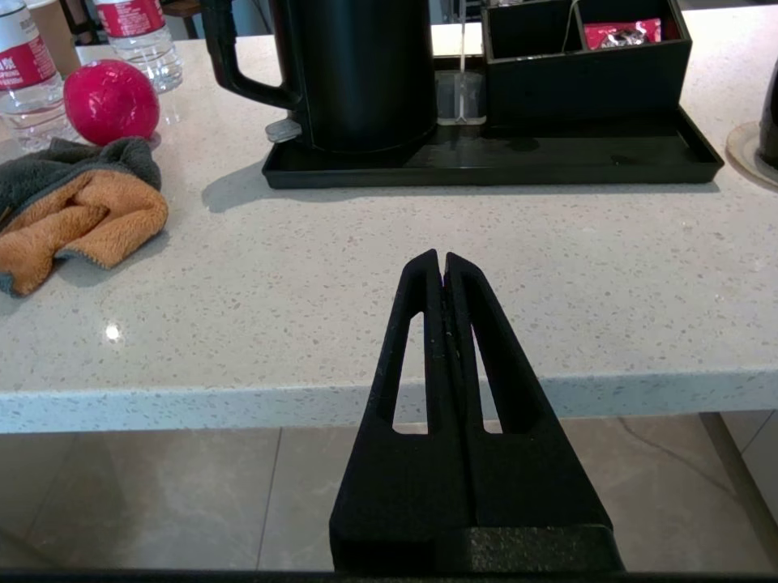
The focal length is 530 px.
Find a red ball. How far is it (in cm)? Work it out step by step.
Position in the image: (113, 108)
Opposite edges: (65, 108), (155, 95)
Apparent size = √((155 - 65)² + (108 - 95)²) = 91 px
True size ≈ 7.5 cm
Distance from the camera = focal length · true size / apparent size = 530 · 7.5 / 91 = 43.7 cm
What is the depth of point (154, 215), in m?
0.37
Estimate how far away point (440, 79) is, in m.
0.48
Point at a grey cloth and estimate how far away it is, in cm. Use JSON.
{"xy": [8, 185], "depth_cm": 37.1}
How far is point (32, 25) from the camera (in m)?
0.46
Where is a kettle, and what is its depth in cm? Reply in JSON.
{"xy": [353, 94], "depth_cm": 42.3}
